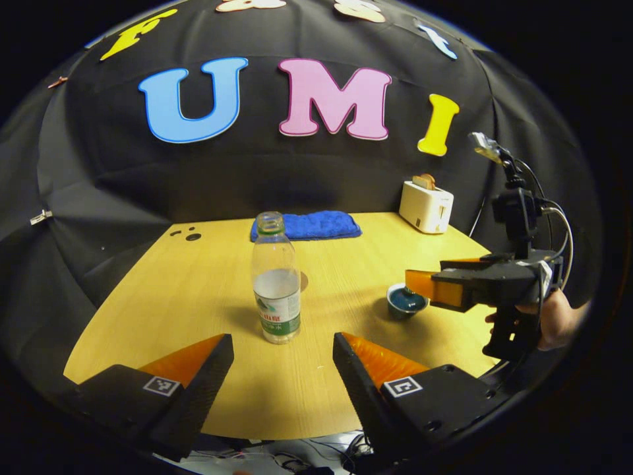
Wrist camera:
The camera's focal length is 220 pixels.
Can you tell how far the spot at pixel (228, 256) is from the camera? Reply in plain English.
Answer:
The spot at pixel (228, 256) lies at roughly 0.514 metres from the camera.
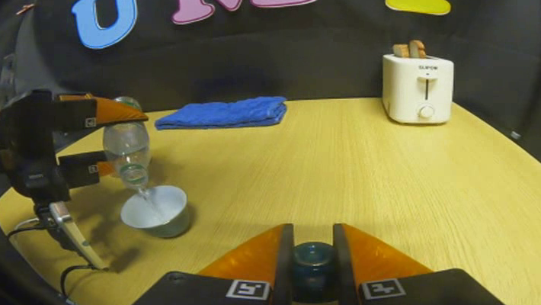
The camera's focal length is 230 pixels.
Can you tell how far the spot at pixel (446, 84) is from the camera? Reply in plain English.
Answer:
The spot at pixel (446, 84) lies at roughly 0.322 metres from the camera.
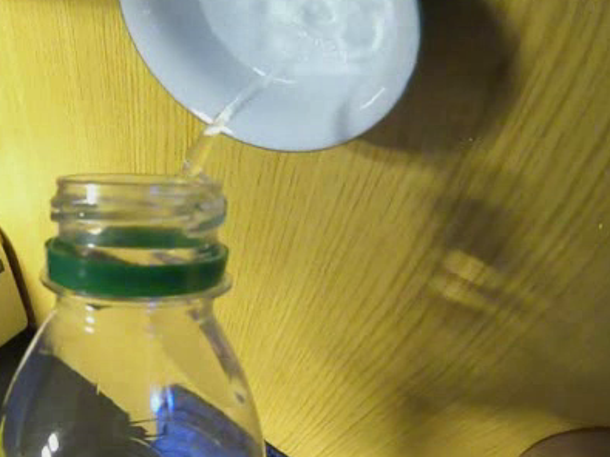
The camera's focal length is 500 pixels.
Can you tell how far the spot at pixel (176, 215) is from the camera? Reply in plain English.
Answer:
The spot at pixel (176, 215) lies at roughly 0.081 metres from the camera.
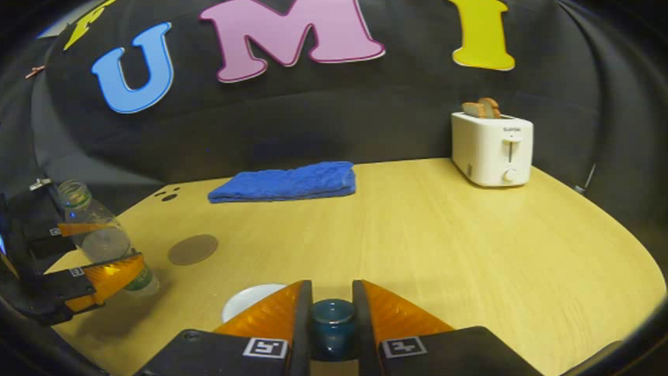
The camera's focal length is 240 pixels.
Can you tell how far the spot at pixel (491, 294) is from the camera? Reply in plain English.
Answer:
The spot at pixel (491, 294) lies at roughly 0.186 metres from the camera.
